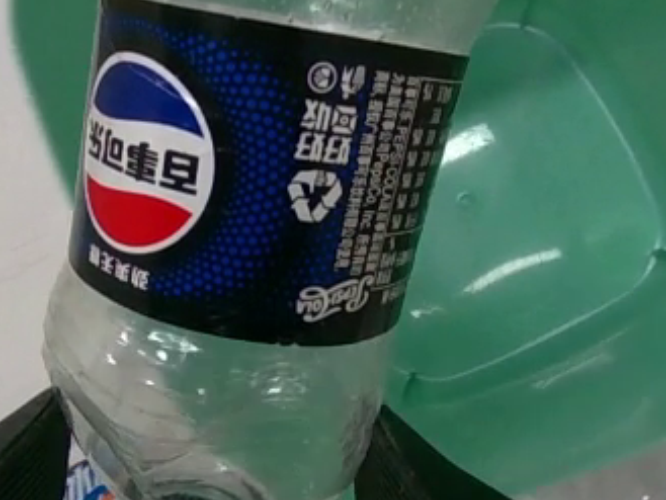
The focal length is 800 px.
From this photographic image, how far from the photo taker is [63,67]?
0.23m

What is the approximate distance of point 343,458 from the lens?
118mm

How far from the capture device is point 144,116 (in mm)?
98

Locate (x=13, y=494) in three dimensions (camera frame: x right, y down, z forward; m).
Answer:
(-0.045, 0.034, 0.105)

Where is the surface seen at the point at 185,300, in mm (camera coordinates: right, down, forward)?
(-20, 7, 103)

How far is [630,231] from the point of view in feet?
1.41

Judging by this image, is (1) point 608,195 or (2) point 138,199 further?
(1) point 608,195

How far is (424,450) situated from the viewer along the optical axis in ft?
0.36

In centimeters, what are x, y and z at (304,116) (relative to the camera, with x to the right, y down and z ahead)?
(-0.4, -1.6, 9.7)

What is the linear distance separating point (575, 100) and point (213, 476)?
378 mm

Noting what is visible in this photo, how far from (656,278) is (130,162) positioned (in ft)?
1.23

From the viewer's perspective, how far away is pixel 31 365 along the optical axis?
485mm

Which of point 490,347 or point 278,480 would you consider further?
point 490,347

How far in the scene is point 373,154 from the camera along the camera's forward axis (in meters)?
0.10

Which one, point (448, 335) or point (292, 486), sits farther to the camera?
point (448, 335)

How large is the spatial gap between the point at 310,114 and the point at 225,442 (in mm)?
46

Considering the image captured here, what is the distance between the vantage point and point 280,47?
0.308ft

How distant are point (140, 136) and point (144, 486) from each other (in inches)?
2.01

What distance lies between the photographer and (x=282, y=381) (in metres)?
0.11
